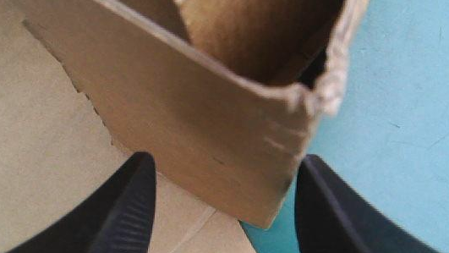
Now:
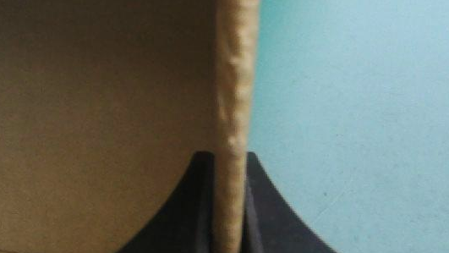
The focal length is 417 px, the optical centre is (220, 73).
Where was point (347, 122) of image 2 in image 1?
out of view
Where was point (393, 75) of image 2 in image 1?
out of view
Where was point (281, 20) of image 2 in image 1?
out of view
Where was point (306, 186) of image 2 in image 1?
out of view
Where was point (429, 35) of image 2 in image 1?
out of view
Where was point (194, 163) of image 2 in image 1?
on the gripper
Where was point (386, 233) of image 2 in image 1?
out of view
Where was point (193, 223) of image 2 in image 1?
on the gripper
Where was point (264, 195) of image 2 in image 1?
on the gripper
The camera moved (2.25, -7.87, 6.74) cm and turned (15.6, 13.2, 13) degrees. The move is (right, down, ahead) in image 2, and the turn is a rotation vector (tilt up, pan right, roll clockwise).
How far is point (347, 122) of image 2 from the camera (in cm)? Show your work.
In image 1: out of view, so can't triangulate
Estimated depth ~ 25.7 cm
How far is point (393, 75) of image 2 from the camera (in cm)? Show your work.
In image 1: out of view, so can't triangulate
Estimated depth ~ 27.5 cm
